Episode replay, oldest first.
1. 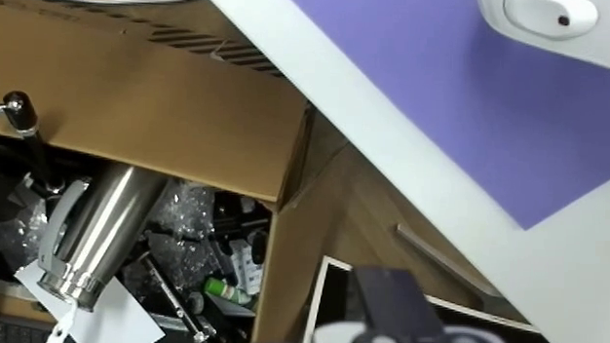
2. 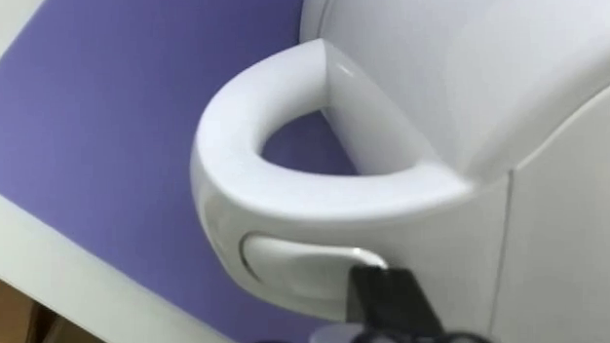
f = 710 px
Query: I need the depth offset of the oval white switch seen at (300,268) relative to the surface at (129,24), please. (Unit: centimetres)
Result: -13.7 cm.
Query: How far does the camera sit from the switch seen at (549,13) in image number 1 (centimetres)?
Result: 30.1 cm.
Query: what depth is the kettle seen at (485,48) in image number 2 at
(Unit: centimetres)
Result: 18.0 cm.
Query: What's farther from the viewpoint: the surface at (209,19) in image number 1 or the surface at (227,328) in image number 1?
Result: The surface at (209,19) in image number 1.
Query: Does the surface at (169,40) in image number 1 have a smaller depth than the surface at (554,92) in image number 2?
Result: No.
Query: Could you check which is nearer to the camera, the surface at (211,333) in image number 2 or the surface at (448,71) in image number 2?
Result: The surface at (448,71) in image number 2.
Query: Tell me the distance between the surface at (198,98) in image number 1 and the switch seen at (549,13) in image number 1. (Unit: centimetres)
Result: 73.0 cm.
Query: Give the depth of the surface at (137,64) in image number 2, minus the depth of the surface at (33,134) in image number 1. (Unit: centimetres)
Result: -52.6 cm.
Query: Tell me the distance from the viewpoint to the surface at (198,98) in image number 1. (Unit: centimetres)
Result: 98.8 cm.
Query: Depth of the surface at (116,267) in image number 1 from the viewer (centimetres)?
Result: 93.2 cm.
